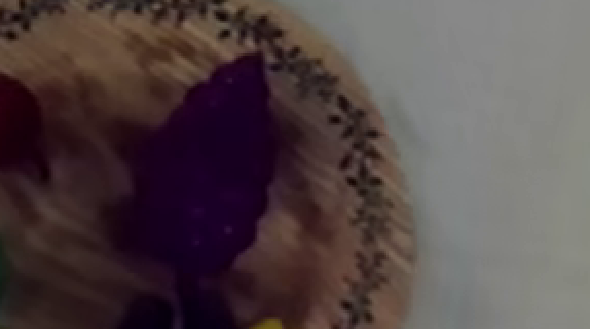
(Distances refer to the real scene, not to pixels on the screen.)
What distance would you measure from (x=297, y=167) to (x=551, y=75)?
0.503 feet

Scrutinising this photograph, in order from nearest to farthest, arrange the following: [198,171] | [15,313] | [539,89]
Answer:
1. [198,171]
2. [15,313]
3. [539,89]

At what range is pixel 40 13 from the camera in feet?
1.345

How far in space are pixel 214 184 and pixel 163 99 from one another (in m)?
0.074

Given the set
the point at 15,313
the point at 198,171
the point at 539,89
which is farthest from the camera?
the point at 539,89

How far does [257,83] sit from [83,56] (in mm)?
97

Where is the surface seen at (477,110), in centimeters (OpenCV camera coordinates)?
(9.9, -2.9, 42.4)

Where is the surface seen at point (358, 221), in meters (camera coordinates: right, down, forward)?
(0.032, 0.028, 0.402)

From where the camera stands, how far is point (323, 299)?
1.304 feet

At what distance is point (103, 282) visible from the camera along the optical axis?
39.8 centimetres

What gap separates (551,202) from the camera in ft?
1.375

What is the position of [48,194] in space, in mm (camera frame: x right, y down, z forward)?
(-128, 16, 403)

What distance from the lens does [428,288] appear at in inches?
16.10

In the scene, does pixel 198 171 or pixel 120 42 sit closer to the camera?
pixel 198 171

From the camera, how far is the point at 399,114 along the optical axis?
0.421 metres

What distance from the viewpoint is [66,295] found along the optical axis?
0.396m

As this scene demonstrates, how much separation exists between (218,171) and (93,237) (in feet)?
0.282

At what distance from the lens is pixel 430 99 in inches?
16.64

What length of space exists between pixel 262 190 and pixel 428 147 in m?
0.100

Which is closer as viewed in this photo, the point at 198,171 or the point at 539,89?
the point at 198,171

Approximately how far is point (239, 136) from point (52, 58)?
0.119m

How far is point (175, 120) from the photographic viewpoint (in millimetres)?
372
